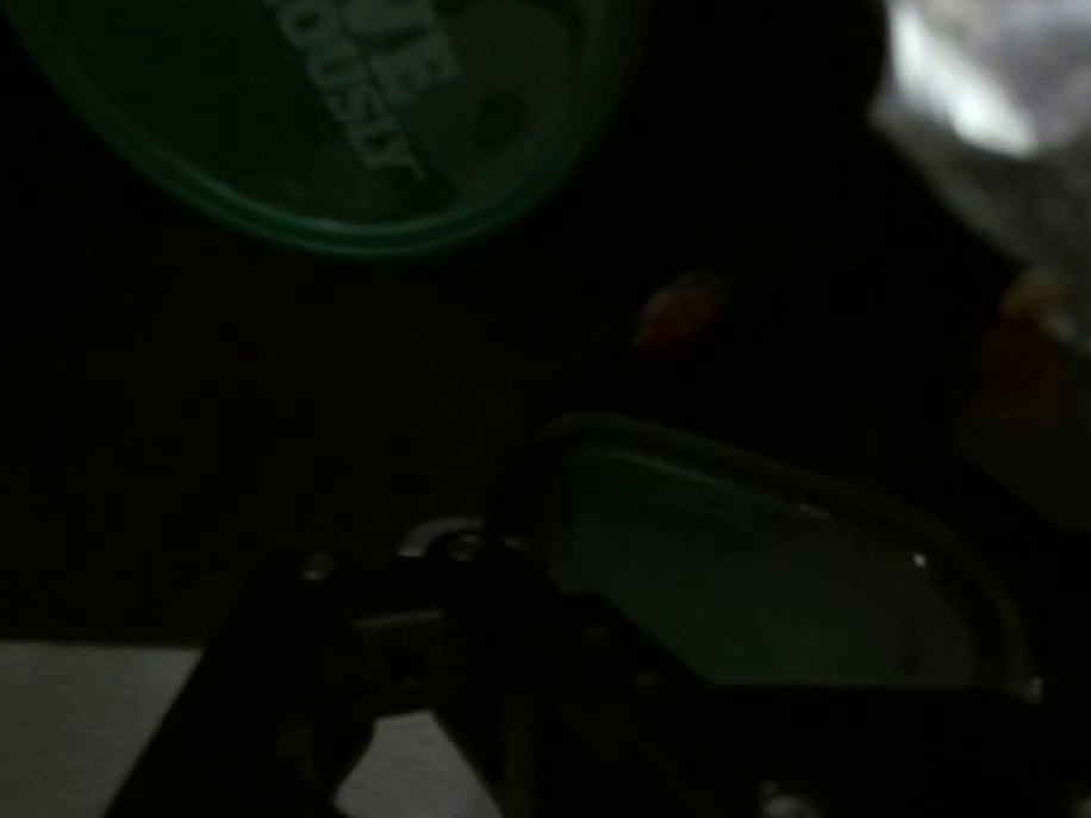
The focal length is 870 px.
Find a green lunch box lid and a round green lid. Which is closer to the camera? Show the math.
Green lunch box lid: at (754, 573), depth ≈ 15.1 cm
Round green lid: at (360, 117), depth ≈ 12.4 cm
Comparison: 12.4 < 15.1
Closer to the camera: round green lid
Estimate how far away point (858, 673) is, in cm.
15.2
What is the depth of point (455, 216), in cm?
13.2
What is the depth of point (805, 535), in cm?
14.9
